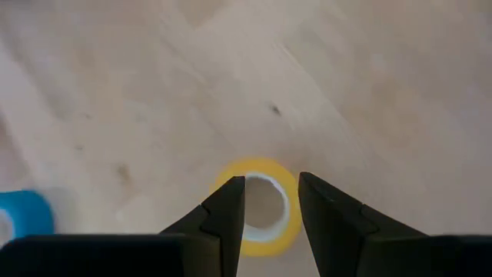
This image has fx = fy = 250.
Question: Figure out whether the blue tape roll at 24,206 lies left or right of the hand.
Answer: left

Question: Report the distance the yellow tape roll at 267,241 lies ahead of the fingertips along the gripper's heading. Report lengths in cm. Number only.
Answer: 3.0

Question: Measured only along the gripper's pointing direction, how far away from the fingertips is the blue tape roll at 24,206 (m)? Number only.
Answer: 0.067

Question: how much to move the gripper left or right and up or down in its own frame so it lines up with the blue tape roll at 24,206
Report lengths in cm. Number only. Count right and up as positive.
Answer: (-18.6, -6.1)

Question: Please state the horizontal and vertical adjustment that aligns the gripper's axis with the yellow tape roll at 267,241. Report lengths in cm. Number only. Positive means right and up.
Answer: (0.2, -6.1)

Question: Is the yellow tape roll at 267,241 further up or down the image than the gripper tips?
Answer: down

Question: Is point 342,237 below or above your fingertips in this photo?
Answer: below

